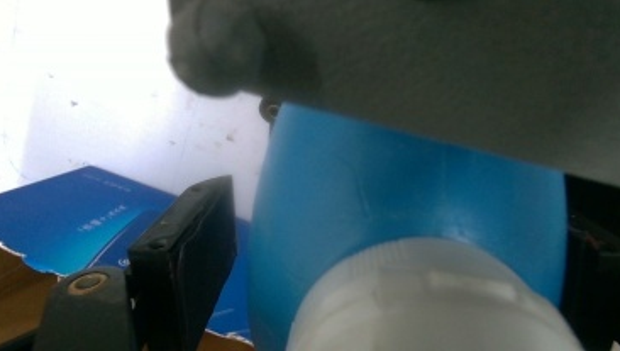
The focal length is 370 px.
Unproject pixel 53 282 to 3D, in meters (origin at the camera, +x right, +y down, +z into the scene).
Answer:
(-0.239, 0.099, 0.348)

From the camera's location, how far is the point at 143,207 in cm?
33.2

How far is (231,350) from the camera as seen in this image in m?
0.340

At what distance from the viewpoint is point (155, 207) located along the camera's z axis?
0.339 metres

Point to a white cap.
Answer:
(437,319)

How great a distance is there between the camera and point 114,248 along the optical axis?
26.3cm

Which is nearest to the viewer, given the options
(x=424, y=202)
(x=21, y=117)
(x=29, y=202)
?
(x=424, y=202)

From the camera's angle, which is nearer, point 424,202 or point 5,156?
point 424,202

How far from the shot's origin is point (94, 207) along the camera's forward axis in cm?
30.5

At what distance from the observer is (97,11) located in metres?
0.341

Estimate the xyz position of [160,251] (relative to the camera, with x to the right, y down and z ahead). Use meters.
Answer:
(-0.028, 0.014, 0.070)

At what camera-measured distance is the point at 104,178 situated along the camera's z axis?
361 mm

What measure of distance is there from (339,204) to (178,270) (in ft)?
0.112

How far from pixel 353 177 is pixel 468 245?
2.3 centimetres

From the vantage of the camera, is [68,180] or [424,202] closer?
[424,202]

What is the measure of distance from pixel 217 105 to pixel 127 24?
10.8cm

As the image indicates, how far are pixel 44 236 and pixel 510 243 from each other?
28.5cm

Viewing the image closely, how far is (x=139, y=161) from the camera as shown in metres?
0.375
